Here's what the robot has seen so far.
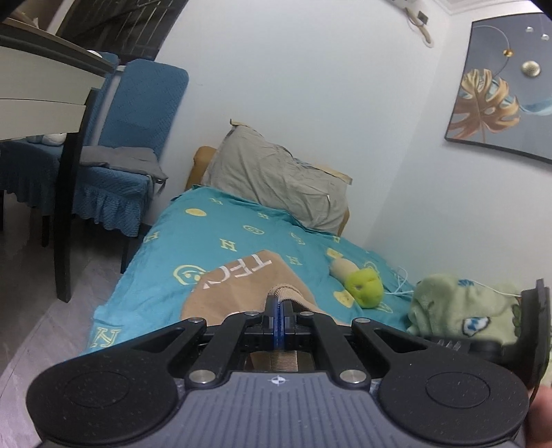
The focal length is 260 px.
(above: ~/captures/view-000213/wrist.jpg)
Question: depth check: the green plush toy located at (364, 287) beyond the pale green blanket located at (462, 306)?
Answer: Yep

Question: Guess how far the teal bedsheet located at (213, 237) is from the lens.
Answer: 66.7 centimeters

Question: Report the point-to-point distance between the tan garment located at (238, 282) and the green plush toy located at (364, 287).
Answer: 42.2 centimeters

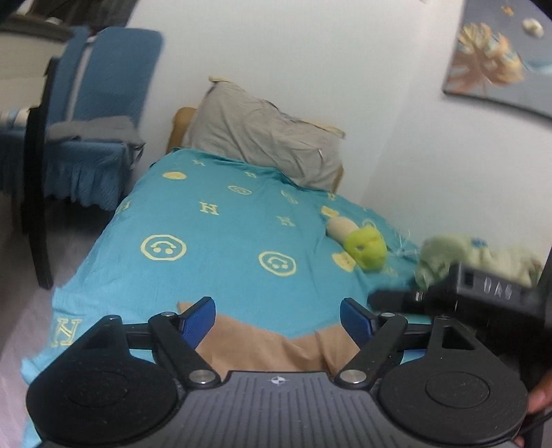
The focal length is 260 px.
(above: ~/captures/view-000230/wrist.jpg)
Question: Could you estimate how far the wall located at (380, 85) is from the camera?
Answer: 115.3 centimeters

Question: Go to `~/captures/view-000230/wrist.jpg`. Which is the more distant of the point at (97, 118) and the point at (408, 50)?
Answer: The point at (408, 50)

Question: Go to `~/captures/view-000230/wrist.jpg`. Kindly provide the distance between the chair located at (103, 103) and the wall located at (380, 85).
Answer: 141.2 centimeters

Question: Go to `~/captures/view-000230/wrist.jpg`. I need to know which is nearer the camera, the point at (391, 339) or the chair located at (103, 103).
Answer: The point at (391, 339)

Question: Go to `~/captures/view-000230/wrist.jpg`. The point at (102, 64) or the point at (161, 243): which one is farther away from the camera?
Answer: The point at (102, 64)

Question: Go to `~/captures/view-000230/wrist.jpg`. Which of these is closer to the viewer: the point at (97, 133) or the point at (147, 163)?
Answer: The point at (97, 133)

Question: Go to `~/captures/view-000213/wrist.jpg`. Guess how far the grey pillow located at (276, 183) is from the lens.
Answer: 109.3 centimeters

